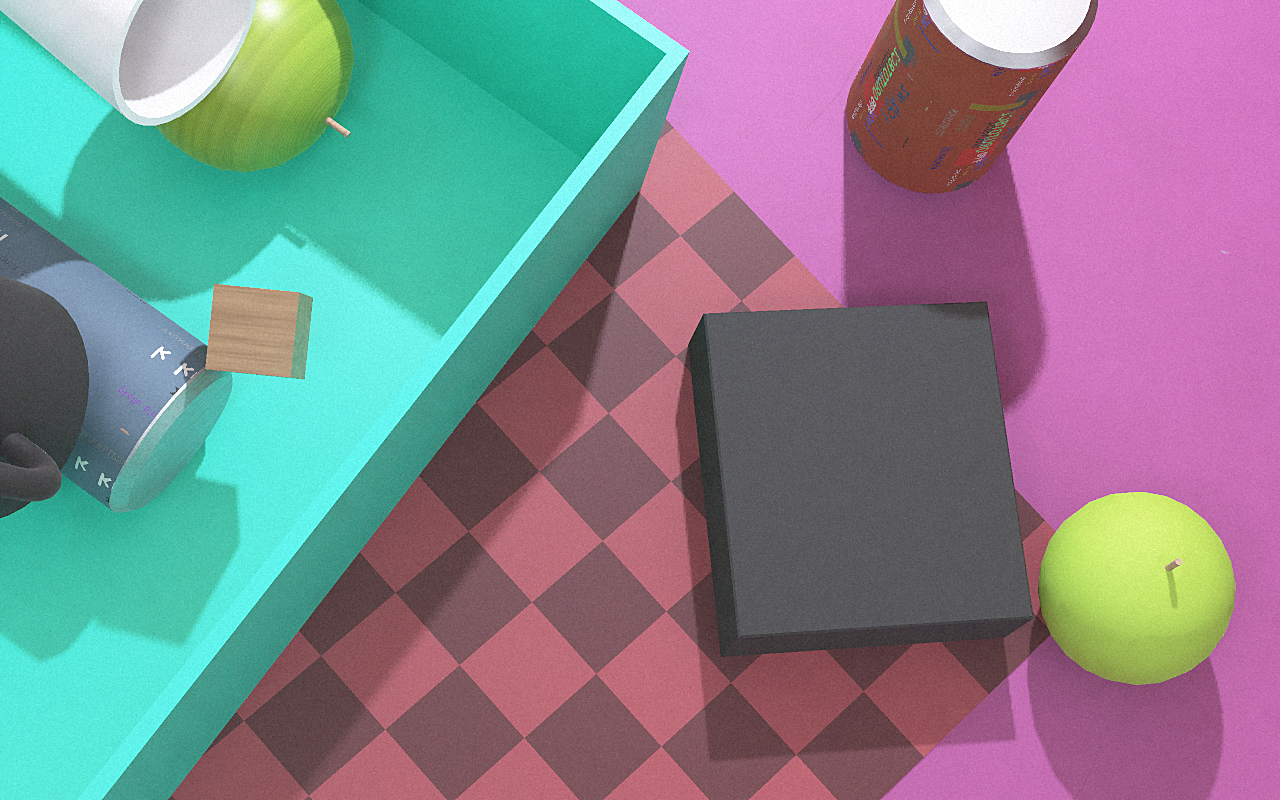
Operator: How far does the box near (856, 478) lie from the point of view of this shot?
Robot: Roughly 790 mm from the viewpoint.
Operator: Which one is more distant from the lens: the cube near (259, 331) or pixel (689, 45)?
Robot: Pixel (689, 45) lies farther out.
Operator: Is pixel (134, 570) nearer than 1500 mm to the camera or not? Yes or no?
Robot: Yes.
Operator: What is the depth value of the can near (957, 84)?
Robot: The can near (957, 84) sits about 778 mm away.
Operator: Need depth of pixel (1113, 758) from the camera.
Robot: I'd estimate 812 mm.
Operator: Taking depth into account, what's the distance between the box near (856, 478) and the cube near (259, 331)?
Robot: My estimate is 223 mm.
Operator: What is the distance between the camera and pixel (848, 257)?
Robot: That's 858 mm.
Operator: Pixel (998, 82) is how far from the camera?
Robot: About 770 mm.
